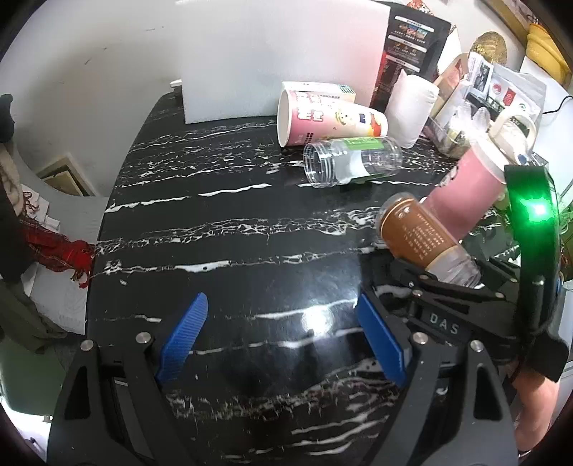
* **estimated depth of the spot at (417, 149) (cm):** 35.7
* **the spot at (233, 223) z-depth (cm):** 24.5
* **the spot at (457, 290) observed depth (cm):** 10.6
* **far object the spot at (373, 181) vs the spot at (460, 233):** spot at (373, 181)
